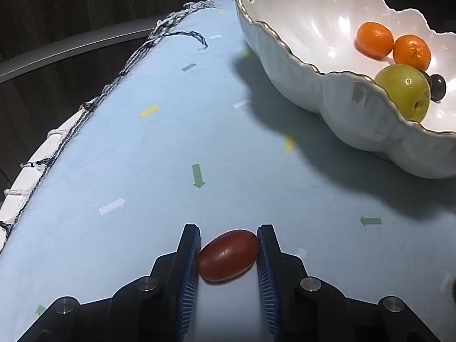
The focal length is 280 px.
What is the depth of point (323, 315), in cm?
6.1
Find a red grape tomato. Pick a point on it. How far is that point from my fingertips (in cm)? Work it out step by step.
Where the fingertips would meet: pixel (226, 234), depth: about 13.1 cm
Red grape tomato: pixel (228, 256), depth: about 10.6 cm
Forward = object depth - fingertip depth = 10.6 - 13.1 = -2.5 cm
Right of the fingertips: about 0.1 cm
Down from the fingertips: about 0.3 cm
Total distance = sqrt(forward^2 + right^2 + down^2) = sqrt((-2.5)^2 + 0.1^2 + 0.3^2) = 2.5 cm
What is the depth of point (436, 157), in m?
0.110
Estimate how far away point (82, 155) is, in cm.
15.4
